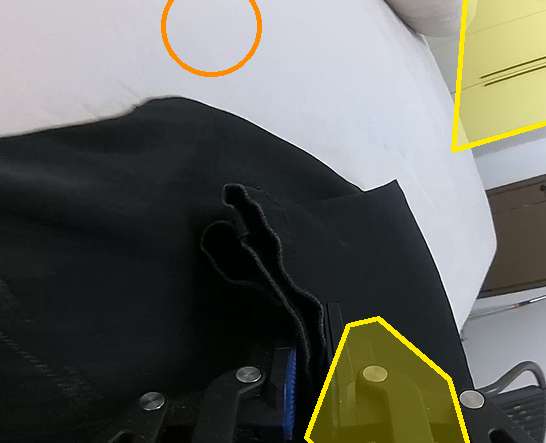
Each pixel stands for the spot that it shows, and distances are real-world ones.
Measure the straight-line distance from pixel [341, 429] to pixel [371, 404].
1.2 cm
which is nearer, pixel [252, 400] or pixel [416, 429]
Pixel [416, 429]
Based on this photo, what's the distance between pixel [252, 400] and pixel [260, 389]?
0.4 cm
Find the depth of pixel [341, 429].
5.8 cm
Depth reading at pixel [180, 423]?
6.2 cm
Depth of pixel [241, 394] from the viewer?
6.9 cm
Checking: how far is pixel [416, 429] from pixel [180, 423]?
5.4 cm
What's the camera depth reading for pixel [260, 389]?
7.3 cm
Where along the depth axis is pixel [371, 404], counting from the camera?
6.5 cm
